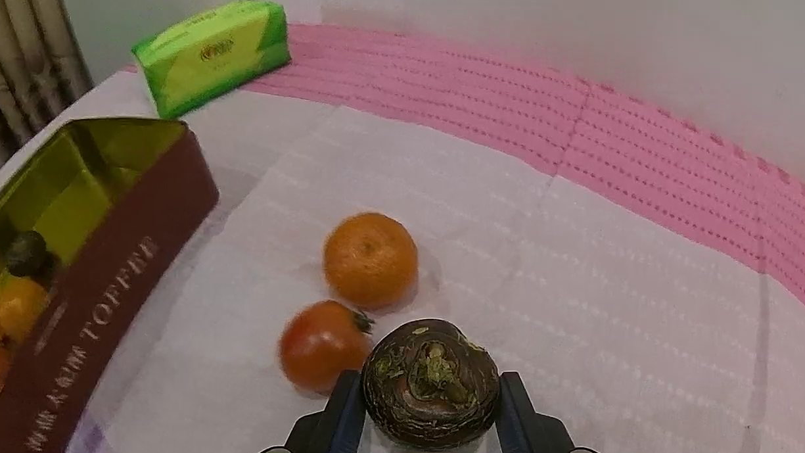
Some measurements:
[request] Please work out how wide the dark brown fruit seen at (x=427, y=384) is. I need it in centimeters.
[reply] 4 centimeters
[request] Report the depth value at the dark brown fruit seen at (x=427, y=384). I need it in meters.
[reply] 0.10 meters
